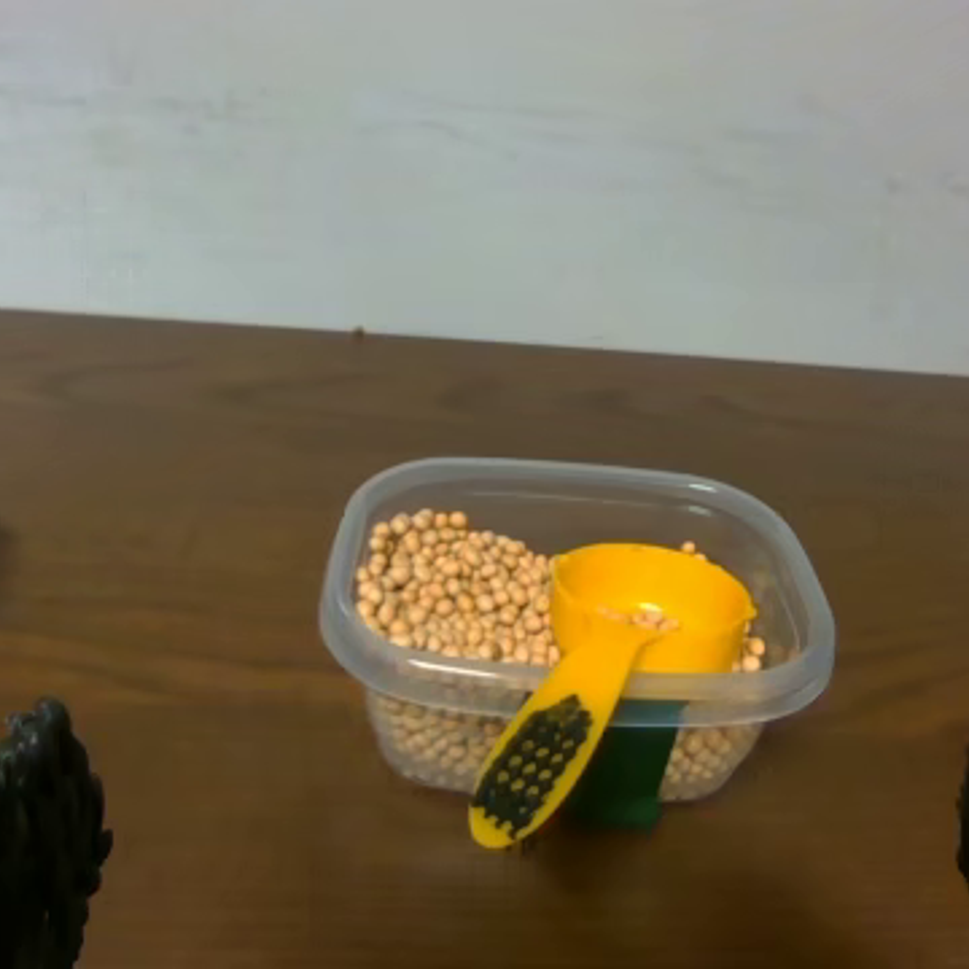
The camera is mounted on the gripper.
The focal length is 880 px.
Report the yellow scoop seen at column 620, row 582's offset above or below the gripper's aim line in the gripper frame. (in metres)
down: 0.091m
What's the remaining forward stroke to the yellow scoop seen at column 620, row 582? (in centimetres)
19.7cm
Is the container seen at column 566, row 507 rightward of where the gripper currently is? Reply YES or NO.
YES
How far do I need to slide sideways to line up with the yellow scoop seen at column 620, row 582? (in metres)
right: 0.038m
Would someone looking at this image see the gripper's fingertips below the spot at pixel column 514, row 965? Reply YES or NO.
NO
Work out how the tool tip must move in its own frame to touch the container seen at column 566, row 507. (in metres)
right: 0.020m, then down: 0.075m, then forward: 0.224m
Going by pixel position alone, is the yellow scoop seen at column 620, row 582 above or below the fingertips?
above
